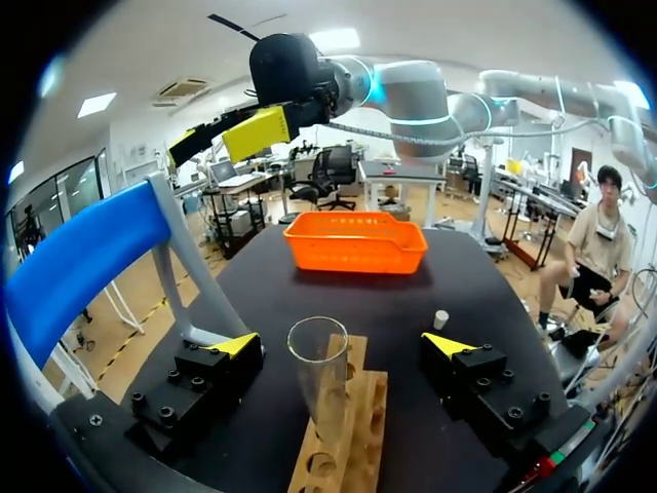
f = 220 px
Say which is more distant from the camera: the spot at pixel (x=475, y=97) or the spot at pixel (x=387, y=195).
The spot at pixel (x=387, y=195)
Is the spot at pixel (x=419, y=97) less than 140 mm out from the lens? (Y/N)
N
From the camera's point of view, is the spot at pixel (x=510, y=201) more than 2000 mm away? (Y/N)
Y
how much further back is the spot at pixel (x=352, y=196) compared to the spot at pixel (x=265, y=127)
About 3783 mm
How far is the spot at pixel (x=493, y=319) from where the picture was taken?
About 311 mm
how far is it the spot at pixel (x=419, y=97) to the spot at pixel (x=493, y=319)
About 385 mm
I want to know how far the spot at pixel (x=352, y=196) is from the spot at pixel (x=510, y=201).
About 2997 mm
